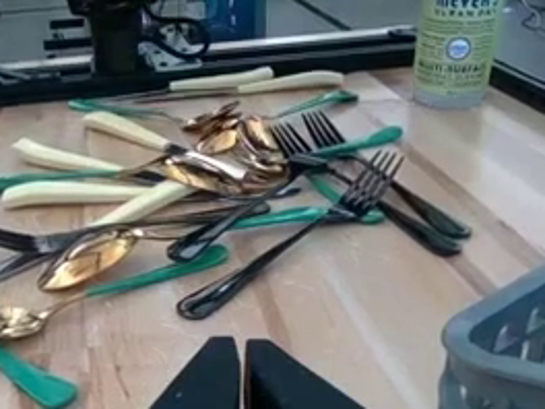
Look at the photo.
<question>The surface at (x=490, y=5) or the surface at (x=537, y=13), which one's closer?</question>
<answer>surface at (x=490, y=5)</answer>
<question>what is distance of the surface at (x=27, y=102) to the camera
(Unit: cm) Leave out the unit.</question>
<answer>69.0</answer>
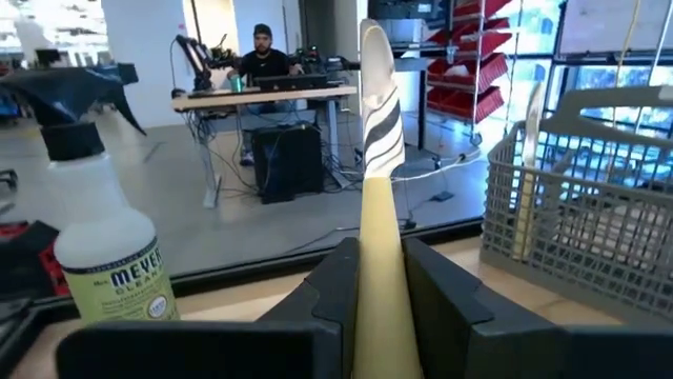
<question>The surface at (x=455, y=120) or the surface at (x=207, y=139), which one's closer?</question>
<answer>surface at (x=207, y=139)</answer>
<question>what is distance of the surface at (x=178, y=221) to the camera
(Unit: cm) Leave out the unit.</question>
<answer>215.1</answer>
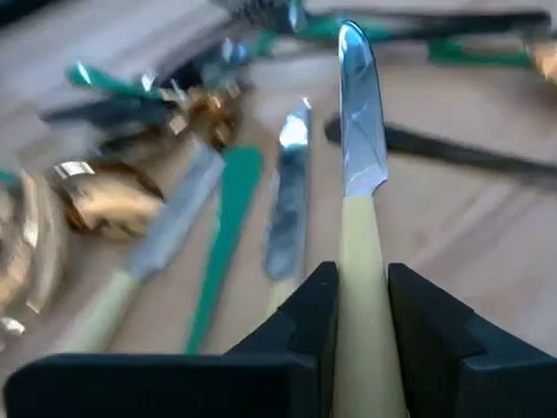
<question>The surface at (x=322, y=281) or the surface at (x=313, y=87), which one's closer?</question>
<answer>surface at (x=322, y=281)</answer>
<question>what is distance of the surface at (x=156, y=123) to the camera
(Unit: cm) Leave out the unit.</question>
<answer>21.2</answer>
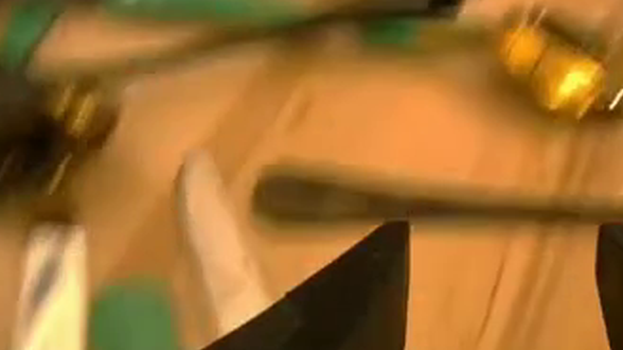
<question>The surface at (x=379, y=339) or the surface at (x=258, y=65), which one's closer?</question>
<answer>surface at (x=379, y=339)</answer>
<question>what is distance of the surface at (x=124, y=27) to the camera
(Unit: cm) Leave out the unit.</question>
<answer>21.9</answer>
